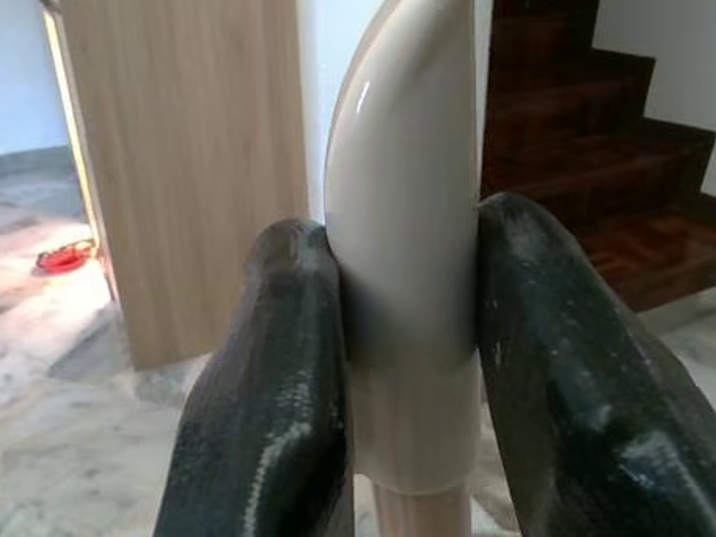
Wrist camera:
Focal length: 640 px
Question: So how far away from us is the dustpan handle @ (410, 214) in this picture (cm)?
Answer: Around 7.7cm.

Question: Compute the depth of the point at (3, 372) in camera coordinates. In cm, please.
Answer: 139.6cm.

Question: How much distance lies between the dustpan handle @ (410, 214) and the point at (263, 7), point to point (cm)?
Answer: I'd say 125.5cm.

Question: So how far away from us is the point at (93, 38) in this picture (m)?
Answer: I'd say 1.109m.

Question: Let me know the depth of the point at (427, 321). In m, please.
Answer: The depth is 0.085m.

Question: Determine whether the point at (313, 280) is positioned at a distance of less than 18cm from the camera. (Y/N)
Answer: Y

